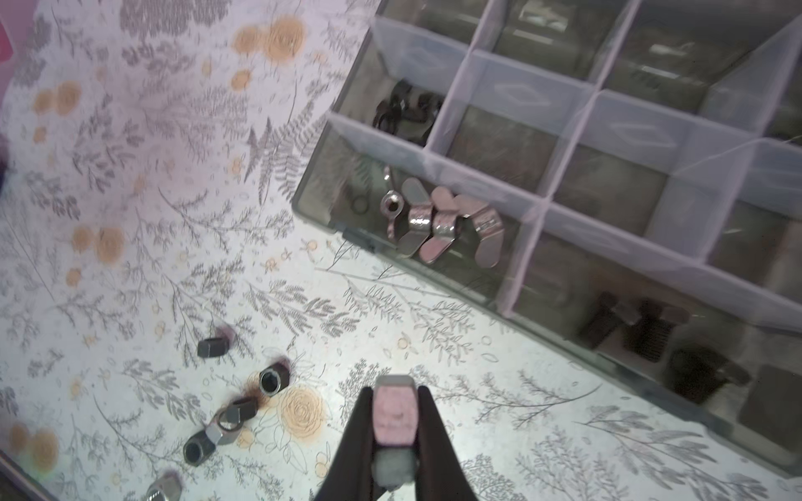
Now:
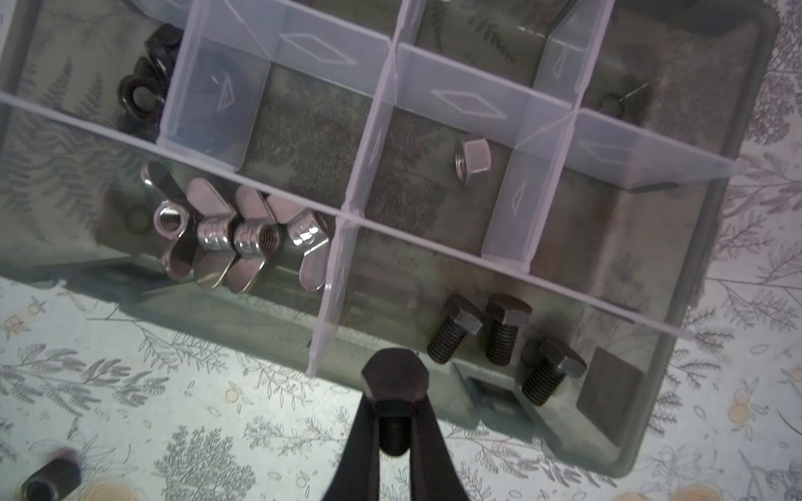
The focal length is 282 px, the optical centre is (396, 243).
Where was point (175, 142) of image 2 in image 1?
[430, 149]
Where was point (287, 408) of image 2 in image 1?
[444, 363]
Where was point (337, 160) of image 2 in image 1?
[508, 175]
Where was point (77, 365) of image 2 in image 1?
[302, 299]
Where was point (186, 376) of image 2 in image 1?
[372, 321]
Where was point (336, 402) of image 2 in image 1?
[485, 368]
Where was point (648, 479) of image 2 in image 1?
out of view
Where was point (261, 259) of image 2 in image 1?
[450, 239]
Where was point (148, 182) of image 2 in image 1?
[386, 177]
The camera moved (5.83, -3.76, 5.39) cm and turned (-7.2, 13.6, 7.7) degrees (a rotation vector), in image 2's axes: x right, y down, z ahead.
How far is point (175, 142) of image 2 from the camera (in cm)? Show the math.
Same point in image 1: (430, 149)
Lens distortion: small
Corrected for the turn = (430, 149) rotated by (7.2, -13.6, -7.7) degrees = (347, 108)
Disparity in x = 347 - 175 = 172 px
Pixels from centre = 347 - 396 = -49 px
Depth = (focal length × move right - pixels from centre × move ahead) / disparity = (282 × 5.83 - (-49) × 5.39) / 172 = (1644.06 - (-264.11)) / 172 = 1908.17 / 172 = 11.1 cm
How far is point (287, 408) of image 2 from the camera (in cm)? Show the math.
Same point in image 1: (444, 363)
Lens distortion: small, but non-square pixels can throw off triangulation
Estimated depth ≈ 16.8 cm
